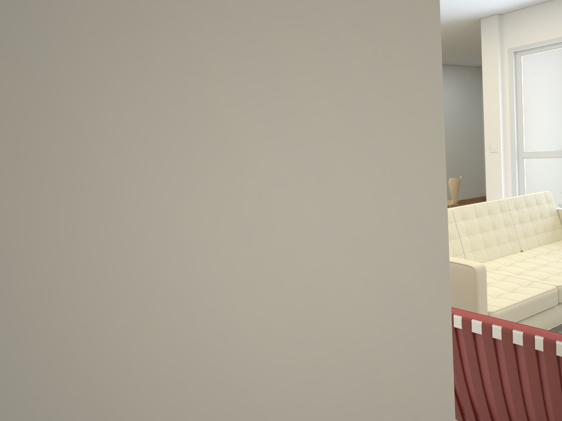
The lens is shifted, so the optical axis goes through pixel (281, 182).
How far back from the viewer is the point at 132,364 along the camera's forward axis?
358 millimetres

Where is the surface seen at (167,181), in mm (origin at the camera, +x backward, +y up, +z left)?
(-370, 1, 87)

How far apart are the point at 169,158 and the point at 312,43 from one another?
17 cm

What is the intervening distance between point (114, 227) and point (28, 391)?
4.7 inches

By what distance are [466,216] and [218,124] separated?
410cm

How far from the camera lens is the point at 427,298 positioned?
21.1 inches

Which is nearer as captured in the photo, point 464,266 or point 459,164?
point 464,266

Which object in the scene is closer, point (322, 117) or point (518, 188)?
point (322, 117)

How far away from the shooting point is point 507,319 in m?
3.03

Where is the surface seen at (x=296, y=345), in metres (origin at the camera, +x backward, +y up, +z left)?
(-0.44, -0.15, -0.01)

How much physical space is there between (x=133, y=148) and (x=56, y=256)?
9cm

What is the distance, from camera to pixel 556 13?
241 inches

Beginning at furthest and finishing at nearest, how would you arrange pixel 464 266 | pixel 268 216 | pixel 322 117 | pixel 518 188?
pixel 518 188 > pixel 464 266 > pixel 322 117 > pixel 268 216

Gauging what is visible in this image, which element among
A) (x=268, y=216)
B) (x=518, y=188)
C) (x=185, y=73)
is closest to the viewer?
(x=185, y=73)

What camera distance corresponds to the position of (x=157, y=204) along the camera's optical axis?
366mm

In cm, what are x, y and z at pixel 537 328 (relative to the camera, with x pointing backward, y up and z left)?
(-172, -52, -91)

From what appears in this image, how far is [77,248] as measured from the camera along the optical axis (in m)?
0.34

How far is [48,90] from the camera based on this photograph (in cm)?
32

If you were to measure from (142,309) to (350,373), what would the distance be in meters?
0.23

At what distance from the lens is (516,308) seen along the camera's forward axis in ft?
10.1

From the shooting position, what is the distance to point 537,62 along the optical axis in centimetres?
644

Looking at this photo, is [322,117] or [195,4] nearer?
[195,4]
